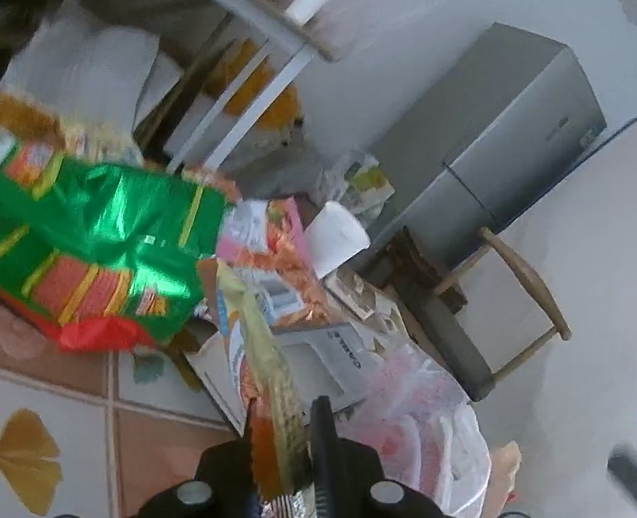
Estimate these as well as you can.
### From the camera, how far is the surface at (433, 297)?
1286 mm.

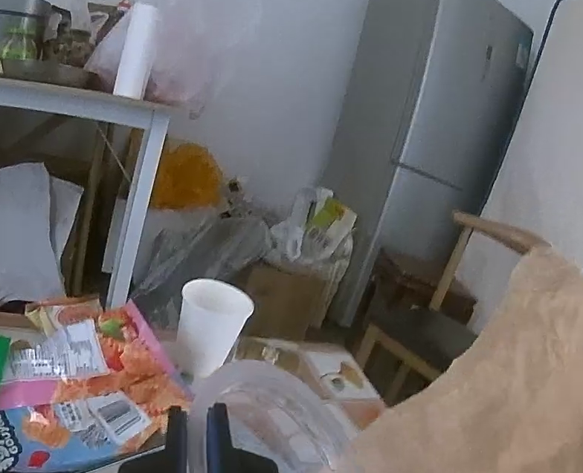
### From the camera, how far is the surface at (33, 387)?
269 mm.

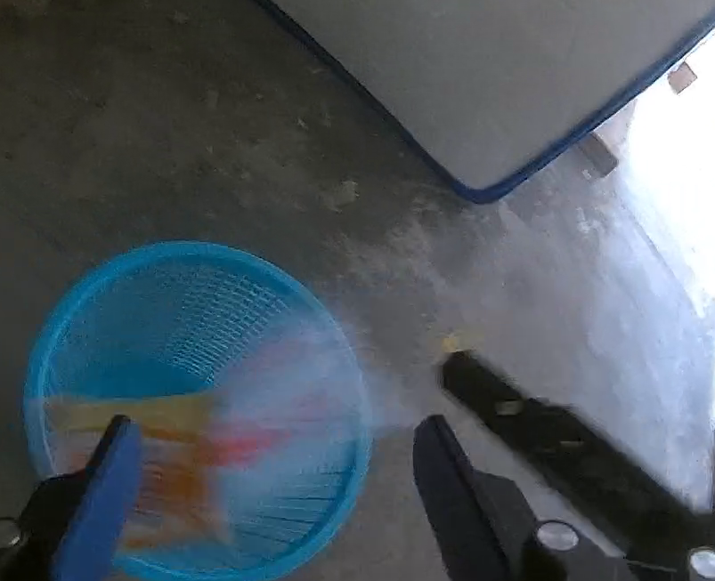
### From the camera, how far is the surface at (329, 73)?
884 mm.

